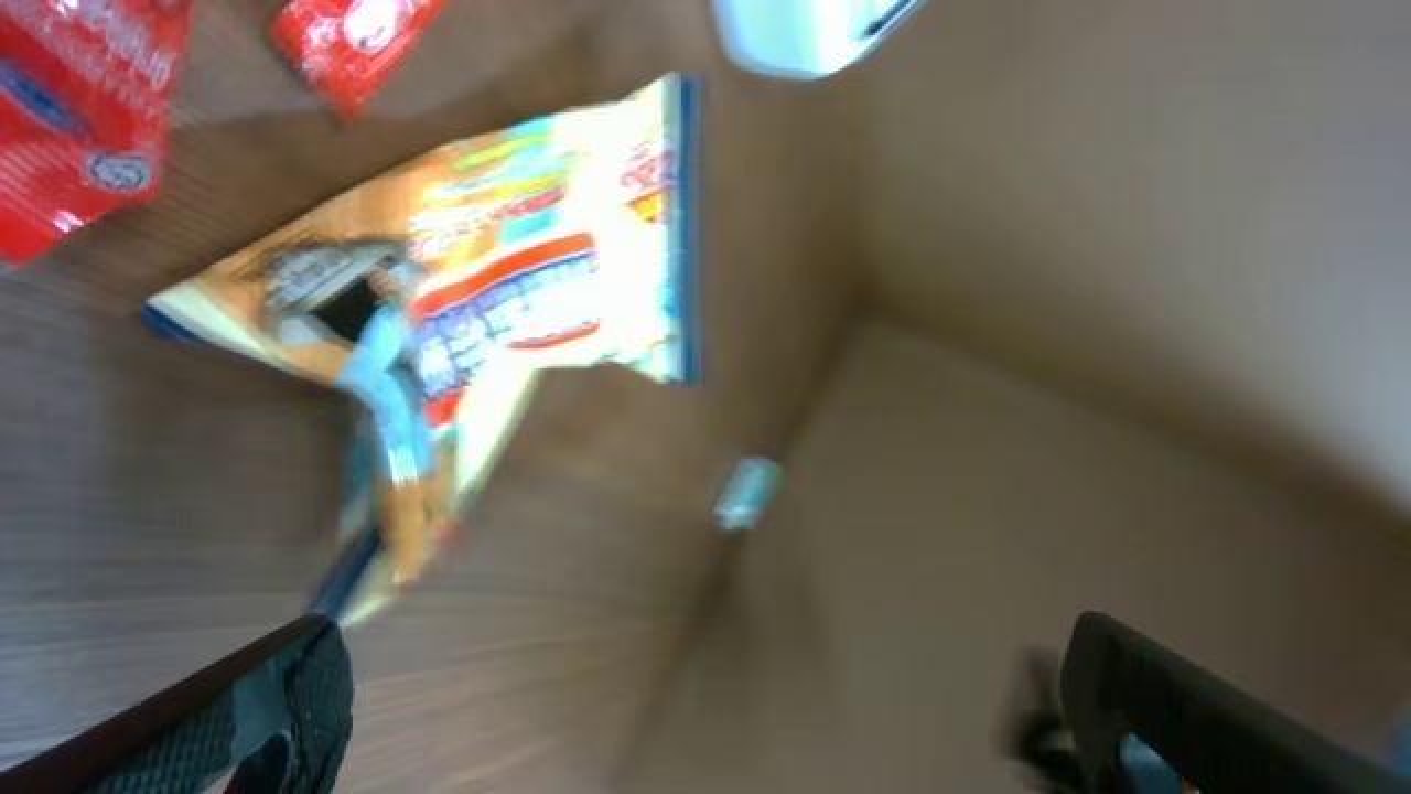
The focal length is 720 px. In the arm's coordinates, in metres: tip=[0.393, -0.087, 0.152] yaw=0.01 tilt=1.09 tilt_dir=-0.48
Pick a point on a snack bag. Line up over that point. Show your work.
Snack bag: at (488, 267)
Going straight down, the gripper lands at: (18, 231)
Gap right in the image: about 0.089 m
Gap up in the image: about -0.060 m
Image right, in the arm's axes = (cos(yaw), sin(yaw)) = (cos(0.01), sin(0.01)) = (1.000, 0.010)
Image up, in the arm's axes = (-sin(yaw), cos(yaw)) = (-0.010, 1.000)
Move = gap right * image right + gap up * image up = 0.089 * (1.000, 0.010) + (-0.060) * (-0.010, 1.000) = (0.090, -0.059) m
Target = tip + move = (0.393, -0.087) + (0.090, -0.059) = (0.483, -0.146) m
Length of the move = sqrt(0.090^2 + (-0.059)^2) = 0.108 m
Lined up before the move (within 0.02 m)? 0.108 >= 0.02, so no
